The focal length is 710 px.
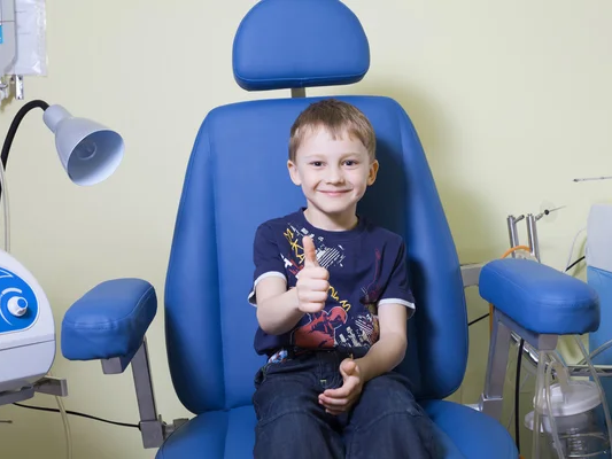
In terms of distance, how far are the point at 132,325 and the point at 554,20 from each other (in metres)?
1.37

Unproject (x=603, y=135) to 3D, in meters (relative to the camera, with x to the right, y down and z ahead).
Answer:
(0.78, -0.25, 1.85)

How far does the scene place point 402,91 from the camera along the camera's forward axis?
181 cm

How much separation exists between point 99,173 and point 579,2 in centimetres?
137

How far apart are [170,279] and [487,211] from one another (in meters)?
0.92

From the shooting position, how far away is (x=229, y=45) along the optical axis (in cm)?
179

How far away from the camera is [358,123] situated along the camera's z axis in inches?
48.7

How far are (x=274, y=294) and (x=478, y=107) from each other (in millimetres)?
927

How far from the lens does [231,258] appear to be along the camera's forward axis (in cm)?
133

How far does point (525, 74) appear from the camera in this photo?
182cm

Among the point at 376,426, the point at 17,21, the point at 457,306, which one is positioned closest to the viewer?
the point at 376,426

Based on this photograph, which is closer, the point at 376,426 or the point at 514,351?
the point at 376,426

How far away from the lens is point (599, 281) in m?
1.68

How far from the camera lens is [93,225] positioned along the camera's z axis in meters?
1.84

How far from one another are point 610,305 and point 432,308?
1.89ft

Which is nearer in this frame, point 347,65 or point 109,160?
point 109,160

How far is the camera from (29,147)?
184 centimetres

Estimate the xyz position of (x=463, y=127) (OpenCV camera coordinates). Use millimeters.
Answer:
(405, -261, 1821)

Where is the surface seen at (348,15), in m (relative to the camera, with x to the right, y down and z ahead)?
(0.08, -0.41, 1.35)

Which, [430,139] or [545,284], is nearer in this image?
[545,284]

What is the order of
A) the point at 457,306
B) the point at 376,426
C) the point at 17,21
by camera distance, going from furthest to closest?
the point at 17,21, the point at 457,306, the point at 376,426

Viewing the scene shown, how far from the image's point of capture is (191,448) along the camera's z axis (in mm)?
1065

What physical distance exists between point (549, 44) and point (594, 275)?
607 mm
